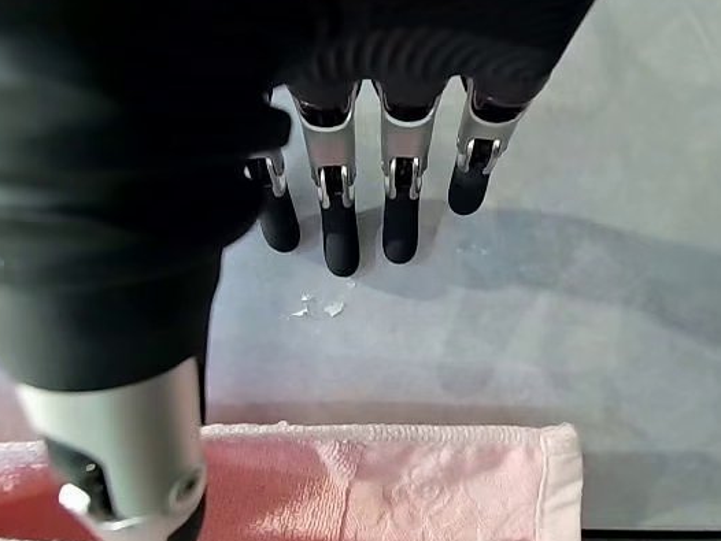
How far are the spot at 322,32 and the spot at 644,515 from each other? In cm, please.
32.6

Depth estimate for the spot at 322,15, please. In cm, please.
6.4

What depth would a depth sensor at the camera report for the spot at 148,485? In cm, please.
7.0

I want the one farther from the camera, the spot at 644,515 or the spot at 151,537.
spot at 644,515

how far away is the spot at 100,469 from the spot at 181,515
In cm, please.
1.9

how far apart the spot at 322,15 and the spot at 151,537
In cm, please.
9.1

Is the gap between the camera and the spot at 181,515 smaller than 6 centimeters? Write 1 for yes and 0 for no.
0

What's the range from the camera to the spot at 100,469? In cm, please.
6.5

